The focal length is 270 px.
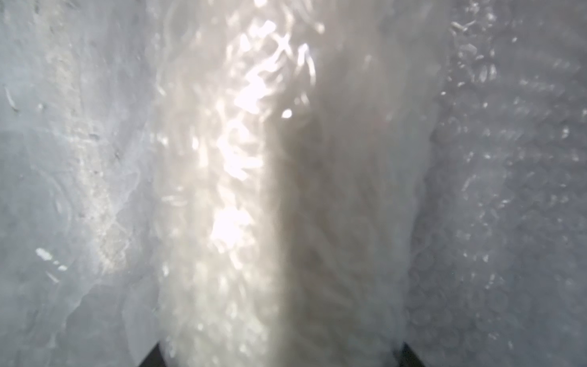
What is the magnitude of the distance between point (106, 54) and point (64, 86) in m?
0.018

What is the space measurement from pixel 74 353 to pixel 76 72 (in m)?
0.101

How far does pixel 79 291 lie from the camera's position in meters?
0.097

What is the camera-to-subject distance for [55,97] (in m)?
0.084

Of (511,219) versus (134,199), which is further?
(511,219)

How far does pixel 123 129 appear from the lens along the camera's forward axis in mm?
92

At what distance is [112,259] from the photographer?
0.325ft

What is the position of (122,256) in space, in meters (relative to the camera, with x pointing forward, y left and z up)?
(0.100, 0.068, -0.027)

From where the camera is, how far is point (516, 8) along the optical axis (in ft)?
0.379

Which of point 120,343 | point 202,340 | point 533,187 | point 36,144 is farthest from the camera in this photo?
point 533,187

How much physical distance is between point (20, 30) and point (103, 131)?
37mm

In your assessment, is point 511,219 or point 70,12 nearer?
point 70,12

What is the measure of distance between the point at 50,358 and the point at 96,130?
8.6 cm

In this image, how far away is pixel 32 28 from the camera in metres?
0.079

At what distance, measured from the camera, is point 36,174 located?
0.087 m

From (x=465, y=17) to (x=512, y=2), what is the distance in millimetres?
22

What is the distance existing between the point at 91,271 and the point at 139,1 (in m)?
0.095

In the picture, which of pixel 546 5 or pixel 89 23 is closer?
pixel 89 23

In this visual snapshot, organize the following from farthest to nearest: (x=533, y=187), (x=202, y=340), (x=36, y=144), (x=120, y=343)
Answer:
(x=533, y=187)
(x=120, y=343)
(x=36, y=144)
(x=202, y=340)

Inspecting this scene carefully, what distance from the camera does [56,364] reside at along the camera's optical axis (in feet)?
0.327

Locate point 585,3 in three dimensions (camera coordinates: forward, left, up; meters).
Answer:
(0.124, -0.124, 0.072)

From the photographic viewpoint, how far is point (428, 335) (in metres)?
0.144

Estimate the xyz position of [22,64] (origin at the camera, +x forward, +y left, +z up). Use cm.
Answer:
(8.0, 9.0, 3.7)
